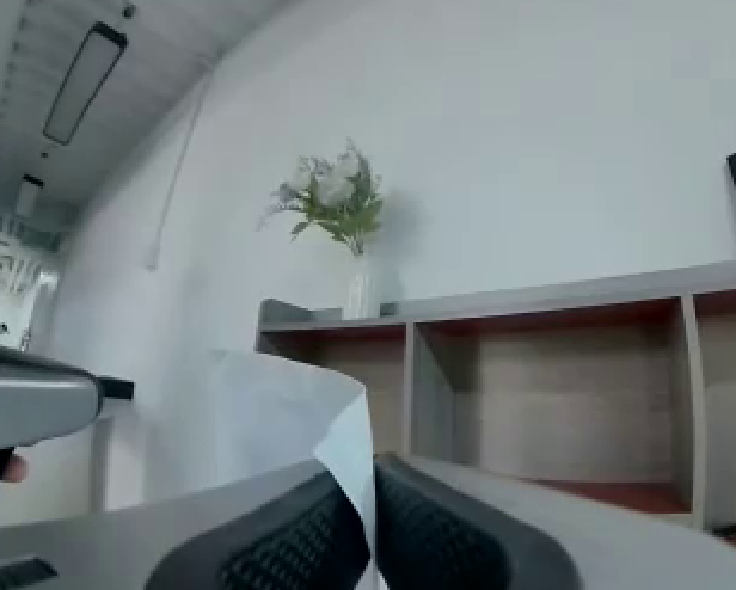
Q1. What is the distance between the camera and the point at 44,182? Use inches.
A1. About 116.2 in.

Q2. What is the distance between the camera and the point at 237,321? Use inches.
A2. About 36.5 in.

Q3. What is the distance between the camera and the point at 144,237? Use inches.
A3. About 62.5 in.

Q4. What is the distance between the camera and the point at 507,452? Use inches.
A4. About 18.6 in.

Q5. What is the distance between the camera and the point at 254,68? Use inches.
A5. About 54.8 in.

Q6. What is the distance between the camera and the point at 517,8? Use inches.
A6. About 25.6 in.

